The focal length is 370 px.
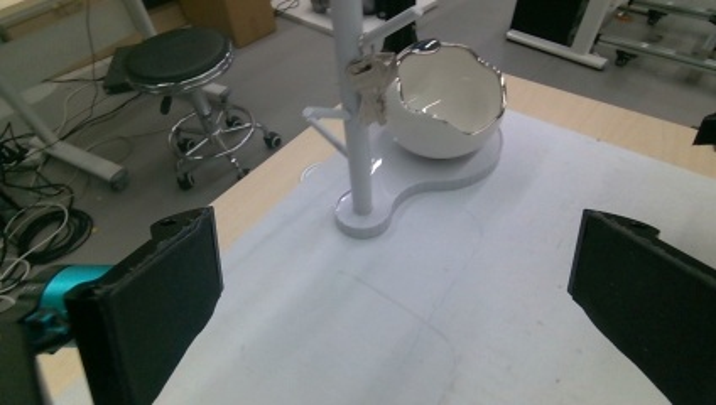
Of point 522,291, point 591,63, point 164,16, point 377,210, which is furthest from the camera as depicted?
point 164,16

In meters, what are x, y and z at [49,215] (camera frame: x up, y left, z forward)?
(-0.044, 1.083, 1.276)

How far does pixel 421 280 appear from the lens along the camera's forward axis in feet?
1.100

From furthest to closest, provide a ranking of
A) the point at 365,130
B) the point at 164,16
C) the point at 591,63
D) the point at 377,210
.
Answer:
1. the point at 164,16
2. the point at 591,63
3. the point at 377,210
4. the point at 365,130

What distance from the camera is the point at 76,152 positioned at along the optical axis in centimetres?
140.1

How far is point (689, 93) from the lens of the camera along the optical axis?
155.3cm

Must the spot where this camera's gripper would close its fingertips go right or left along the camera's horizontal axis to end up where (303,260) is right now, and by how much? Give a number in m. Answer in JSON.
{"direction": "left", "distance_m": 0.063}

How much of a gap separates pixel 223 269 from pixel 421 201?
21.4 centimetres

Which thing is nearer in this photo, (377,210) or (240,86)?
(377,210)

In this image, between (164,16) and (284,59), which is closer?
(284,59)

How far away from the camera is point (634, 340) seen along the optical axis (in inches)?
3.02

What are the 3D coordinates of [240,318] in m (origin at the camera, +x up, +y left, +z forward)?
(-0.102, 0.103, 0.321)

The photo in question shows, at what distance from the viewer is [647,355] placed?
0.073 meters

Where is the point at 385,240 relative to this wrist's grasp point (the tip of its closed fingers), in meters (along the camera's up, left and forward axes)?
(-0.030, -0.018, 0.254)

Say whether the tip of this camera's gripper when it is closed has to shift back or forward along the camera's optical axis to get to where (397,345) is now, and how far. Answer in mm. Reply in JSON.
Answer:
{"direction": "forward", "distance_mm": 185}

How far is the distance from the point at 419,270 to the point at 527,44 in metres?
1.942

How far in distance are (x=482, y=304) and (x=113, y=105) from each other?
199.0 centimetres

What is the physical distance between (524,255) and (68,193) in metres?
1.598

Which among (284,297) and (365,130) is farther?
(284,297)

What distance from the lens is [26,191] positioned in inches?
53.63

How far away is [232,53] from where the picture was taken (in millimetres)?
1115

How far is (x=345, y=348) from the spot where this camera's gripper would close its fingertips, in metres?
0.218

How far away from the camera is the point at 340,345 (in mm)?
301

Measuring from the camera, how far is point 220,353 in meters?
0.302

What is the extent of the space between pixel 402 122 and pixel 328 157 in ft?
0.386

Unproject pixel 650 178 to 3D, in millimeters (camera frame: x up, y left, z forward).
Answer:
(27, -325, 403)

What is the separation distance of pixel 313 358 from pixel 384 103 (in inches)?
8.18
